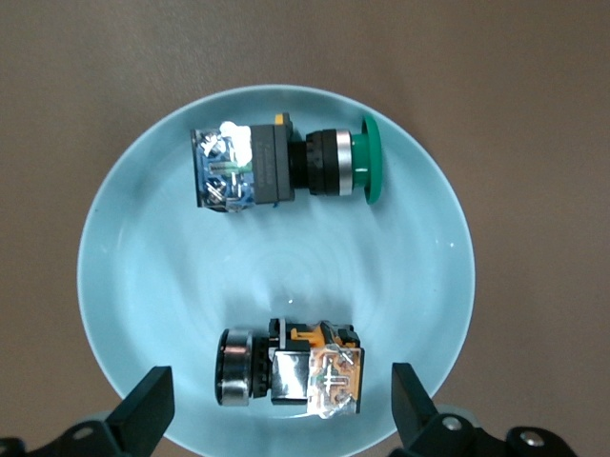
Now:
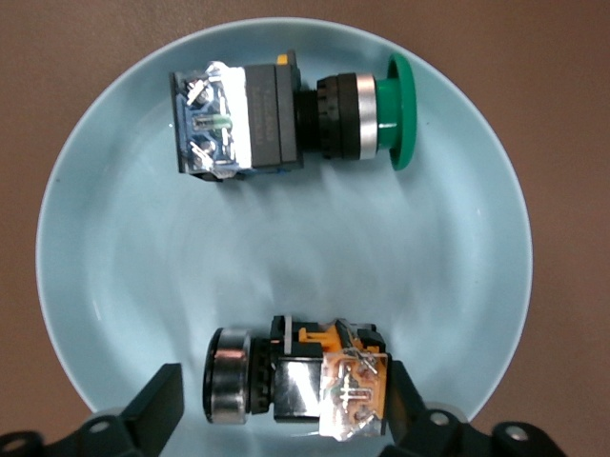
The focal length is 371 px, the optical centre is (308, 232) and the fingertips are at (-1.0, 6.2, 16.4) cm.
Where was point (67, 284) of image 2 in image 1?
[101, 291]
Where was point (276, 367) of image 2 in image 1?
[273, 359]
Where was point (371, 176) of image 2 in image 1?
[349, 206]
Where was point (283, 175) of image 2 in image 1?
[279, 206]
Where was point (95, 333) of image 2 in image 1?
[121, 330]
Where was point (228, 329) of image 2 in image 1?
[233, 330]
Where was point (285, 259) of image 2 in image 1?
[279, 272]
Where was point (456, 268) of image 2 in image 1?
[418, 279]
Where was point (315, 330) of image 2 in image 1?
[303, 330]
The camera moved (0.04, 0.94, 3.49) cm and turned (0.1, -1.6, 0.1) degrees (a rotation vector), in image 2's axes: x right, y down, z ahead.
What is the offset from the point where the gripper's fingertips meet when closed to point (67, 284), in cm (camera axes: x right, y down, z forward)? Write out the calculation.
In image 1: (101, 291)
Lens distortion: small
Corrected for the turn = (101, 291) rotated by (-0.1, 1.6, -0.1) degrees = (114, 291)
Parallax in x = 114 - 67 = 47 px
Pixels from centre = 114 - 308 = -194 px
Depth = (focal length · move right - pixels from centre · move ahead) / parallax = (371 · 0.04 - (-194) · 3.49) / 47 = (14.84 - (-677.06)) / 47 = 691.9 / 47 = 14.7 cm
Right of the camera ≈ -9.7 cm
Down from the camera ≈ 2.1 cm
Offset = (right, down, depth) - fingertips = (-9.7, 2.1, 14.7) - (-1.0, 6.2, 16.4) = (-8.7, -4.1, -1.7) cm
Would the fingertips close on that exact spot? no
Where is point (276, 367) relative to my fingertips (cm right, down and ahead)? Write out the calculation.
In image 1: (273, 359)
Lens distortion: small
Corrected for the turn = (273, 359) rotated by (-0.1, 1.6, -0.1) degrees = (284, 359)
Parallax in x = 284 - 276 = 8 px, too small to triangulate
Depth by eye ≈ 13.2 cm
Right of the camera = (x - centre x) · depth / focal length = (276 - 308) · 13.2 / 371 = -1.1 cm
Down from the camera = (y - centre y) · depth / focal length = (367 - 232) · 13.2 / 371 = 4.8 cm
Offset = (right, down, depth) - fingertips = (-1.1, 4.8, 13.2) - (-1.0, 6.2, 16.4) = (-0.1, -1.4, -3.2) cm
Would the fingertips close on that exact spot? maybe
